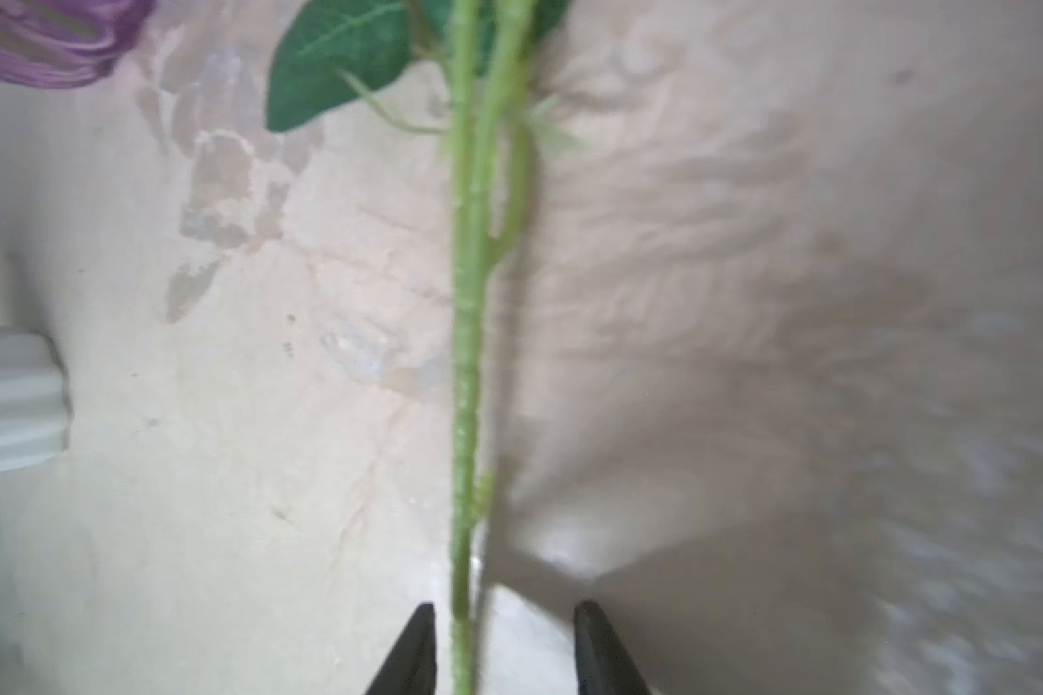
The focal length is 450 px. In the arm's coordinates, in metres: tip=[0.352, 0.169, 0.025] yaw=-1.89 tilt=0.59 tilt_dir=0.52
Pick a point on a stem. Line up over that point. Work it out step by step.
Stem: pixel (464, 400)
Spot straight below the gripper: (533, 605)
Error right in the picture: about -0.015 m
Error up in the picture: about 0.046 m
Picture right, in the arm's axes = (cos(yaw), sin(yaw)) = (cos(-1.89), sin(-1.89)) = (-0.314, -0.949)
Picture up, in the arm's axes = (-sin(yaw), cos(yaw)) = (0.949, -0.314)
Move = error right * picture right + error up * picture up = -0.015 * (-0.314, -0.949) + 0.046 * (0.949, -0.314) = (0.048, 0.000) m
New position = tip + move = (0.352, 0.169) + (0.048, 0.000) = (0.400, 0.169) m
Length of the move = sqrt(0.048^2 + 0.000^2) = 0.048 m
Lined up before the move (within 0.02 m)? 0.048 >= 0.02, so no
